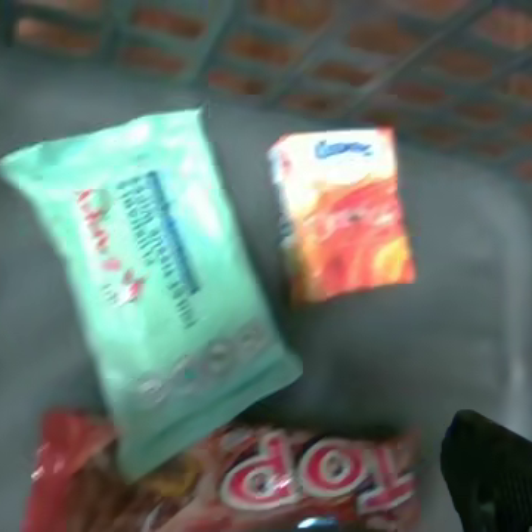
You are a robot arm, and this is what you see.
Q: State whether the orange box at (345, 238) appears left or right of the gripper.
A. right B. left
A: A.
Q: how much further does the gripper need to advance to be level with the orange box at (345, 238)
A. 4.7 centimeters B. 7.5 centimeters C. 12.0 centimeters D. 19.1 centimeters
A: C.
